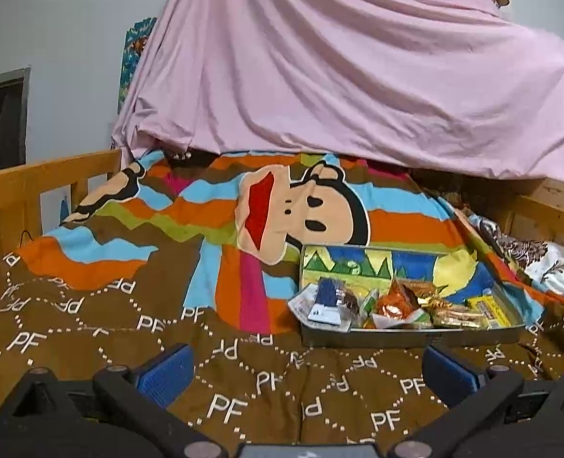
Q: Compute the depth of the point at (270, 222) in camera coordinates. In centimetres, please.
A: About 70.9 cm
Q: How far is the point at (84, 73) to the point at (332, 7) (centimetres)?
A: About 93.4 cm
Q: At what distance from the camera does the point at (522, 219) appear (centimetres)?
A: About 83.7 cm
